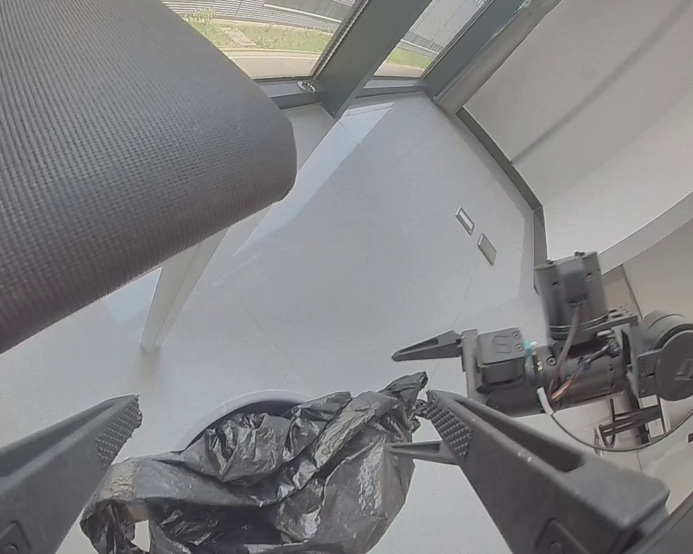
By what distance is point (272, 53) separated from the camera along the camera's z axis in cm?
76.9

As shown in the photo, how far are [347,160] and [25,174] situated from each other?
1023mm

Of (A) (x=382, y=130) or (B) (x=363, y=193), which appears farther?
(A) (x=382, y=130)

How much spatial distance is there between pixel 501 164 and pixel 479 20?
113.9 cm

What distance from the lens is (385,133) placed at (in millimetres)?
1309

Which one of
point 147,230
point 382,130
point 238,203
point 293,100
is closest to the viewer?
point 147,230

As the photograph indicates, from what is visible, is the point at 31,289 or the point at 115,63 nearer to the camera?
the point at 31,289

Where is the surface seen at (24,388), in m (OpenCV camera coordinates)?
(-0.431, 0.175, 0.269)

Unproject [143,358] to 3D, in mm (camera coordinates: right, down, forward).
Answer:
(-306, 136, 405)

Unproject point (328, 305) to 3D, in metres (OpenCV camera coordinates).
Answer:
(-0.039, 0.063, 0.686)

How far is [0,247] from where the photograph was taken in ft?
0.15

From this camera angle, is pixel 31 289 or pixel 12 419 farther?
pixel 12 419

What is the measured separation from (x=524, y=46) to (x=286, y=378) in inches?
107.01

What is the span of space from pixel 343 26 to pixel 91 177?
114.7cm

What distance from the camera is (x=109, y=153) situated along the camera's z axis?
0.07m

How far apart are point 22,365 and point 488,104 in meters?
2.95

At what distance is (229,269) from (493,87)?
8.429 ft

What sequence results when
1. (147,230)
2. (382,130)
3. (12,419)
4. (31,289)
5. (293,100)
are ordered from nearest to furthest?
(31,289) → (147,230) → (12,419) → (293,100) → (382,130)

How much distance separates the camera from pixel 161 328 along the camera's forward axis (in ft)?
1.11

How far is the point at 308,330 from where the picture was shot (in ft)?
2.06

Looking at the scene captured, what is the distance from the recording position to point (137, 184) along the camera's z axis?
0.08m

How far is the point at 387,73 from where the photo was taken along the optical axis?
5.195 feet

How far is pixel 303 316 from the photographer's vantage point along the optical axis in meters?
0.63
